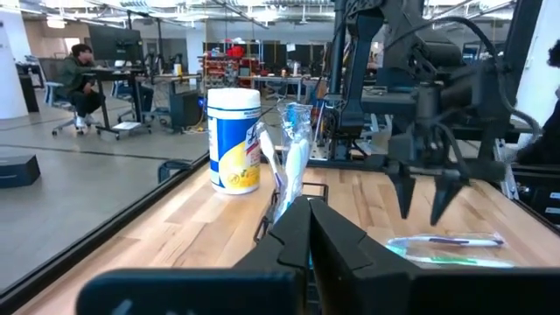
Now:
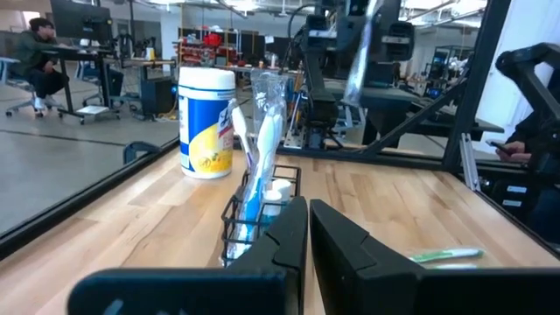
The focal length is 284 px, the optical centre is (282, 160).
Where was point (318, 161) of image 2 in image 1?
[345, 172]
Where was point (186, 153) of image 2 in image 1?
[216, 170]
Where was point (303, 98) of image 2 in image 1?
[327, 108]
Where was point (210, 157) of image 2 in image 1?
[239, 173]
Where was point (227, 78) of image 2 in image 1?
[253, 97]
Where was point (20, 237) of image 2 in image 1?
[74, 256]
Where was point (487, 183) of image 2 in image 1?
[527, 189]
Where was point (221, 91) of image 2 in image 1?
[248, 110]
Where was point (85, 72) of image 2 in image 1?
[119, 90]
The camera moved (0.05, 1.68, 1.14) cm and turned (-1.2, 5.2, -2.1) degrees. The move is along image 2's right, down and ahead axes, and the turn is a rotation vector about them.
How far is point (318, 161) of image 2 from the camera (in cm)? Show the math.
In image 1: (345, 172)
Lens distortion: small
With the camera's turn undone = (345, 172) rotated by (1.2, -5.2, 2.1) degrees = (318, 168)
Parallax in y = 168 - 161 = 7 px, too small to triangulate
Depth by eye ≈ 67.8 cm
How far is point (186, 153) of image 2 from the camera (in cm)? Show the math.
In image 1: (216, 170)
Lens distortion: small
With the camera's turn undone = (216, 170) rotated by (1.2, -5.2, 2.1) degrees = (188, 161)
Parallax in y = 161 - 153 = 8 px, too small to triangulate
Depth by eye ≈ 53.4 cm
